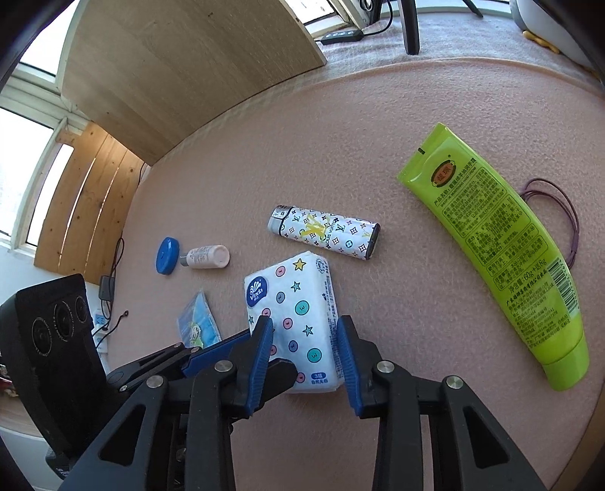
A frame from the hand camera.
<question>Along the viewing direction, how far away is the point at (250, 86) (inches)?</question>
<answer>10.4</answer>
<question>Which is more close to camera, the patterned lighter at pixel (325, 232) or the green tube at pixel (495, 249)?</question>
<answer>green tube</answer>
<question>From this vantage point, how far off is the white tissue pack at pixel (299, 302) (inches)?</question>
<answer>4.7</answer>
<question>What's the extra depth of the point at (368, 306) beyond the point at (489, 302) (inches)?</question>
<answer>1.5</answer>
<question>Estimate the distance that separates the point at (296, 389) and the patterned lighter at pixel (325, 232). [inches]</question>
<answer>3.7</answer>
